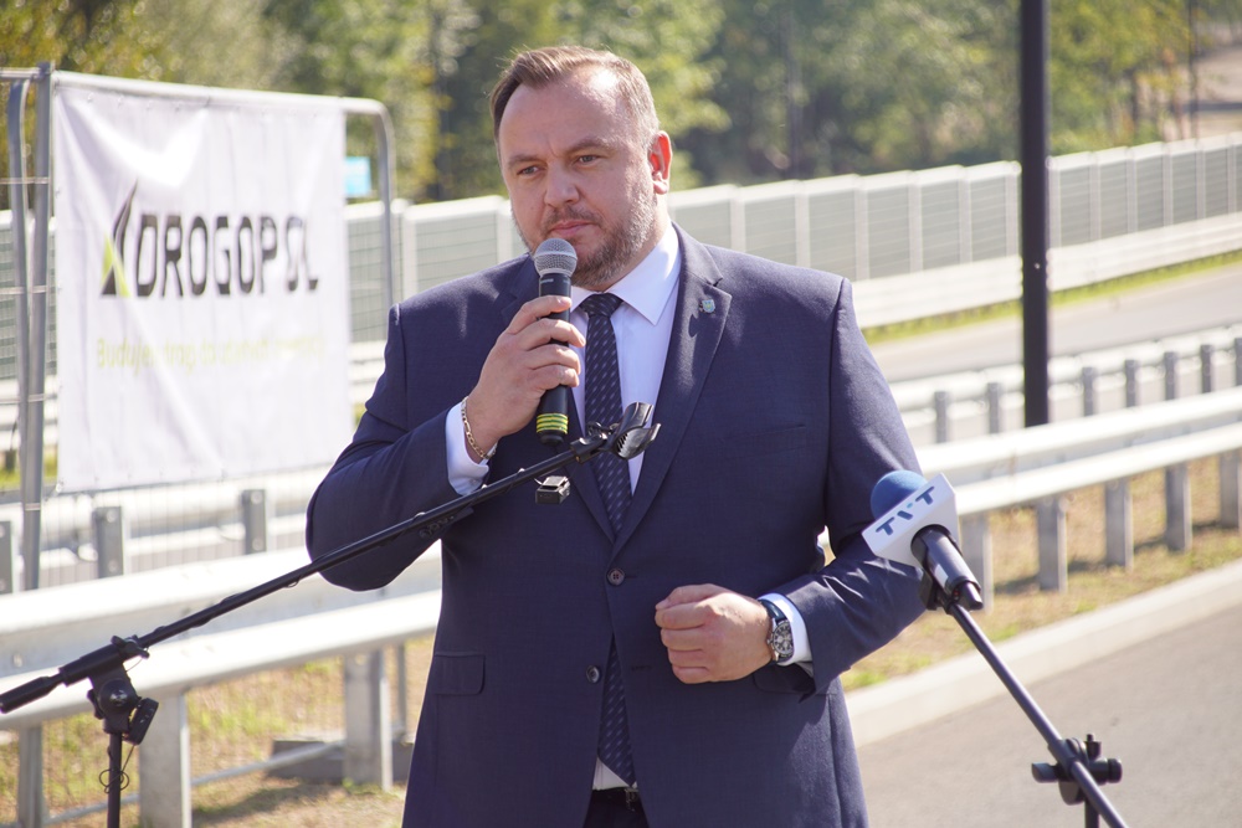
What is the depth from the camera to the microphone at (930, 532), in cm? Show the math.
Edge pixels: (897, 470), (935, 610)
Real span across the line of sight ≈ 15.9 cm
Apparent span = √((935 − 897)² + (610 − 470)²) = 145 px
Focal length ≈ 6960 px
Depth = focal length × real span / apparent span = 6960 × 15.9 / 145 = 763.2 cm
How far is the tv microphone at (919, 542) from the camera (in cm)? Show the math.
Edge pixels: (897, 470), (935, 610)
Real span across the line of sight ≈ 15.9 cm
Apparent span = √((935 − 897)² + (610 − 470)²) = 145 px
Depth = focal length × real span / apparent span = 6960 × 15.9 / 145 = 763.2 cm
